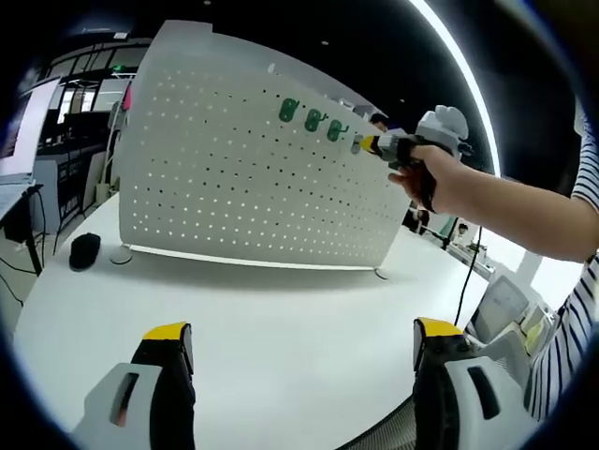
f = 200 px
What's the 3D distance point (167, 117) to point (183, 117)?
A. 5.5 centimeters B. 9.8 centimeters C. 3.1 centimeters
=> C
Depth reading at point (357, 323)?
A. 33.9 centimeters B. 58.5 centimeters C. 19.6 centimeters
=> A
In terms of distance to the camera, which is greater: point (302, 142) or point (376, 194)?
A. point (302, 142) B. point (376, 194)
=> B
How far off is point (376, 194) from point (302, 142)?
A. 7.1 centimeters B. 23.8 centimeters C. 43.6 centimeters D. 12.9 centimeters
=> B
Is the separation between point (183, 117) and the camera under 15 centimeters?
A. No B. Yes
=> A
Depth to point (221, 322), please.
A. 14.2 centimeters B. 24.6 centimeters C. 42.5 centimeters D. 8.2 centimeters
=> B
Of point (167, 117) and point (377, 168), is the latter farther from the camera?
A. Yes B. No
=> A
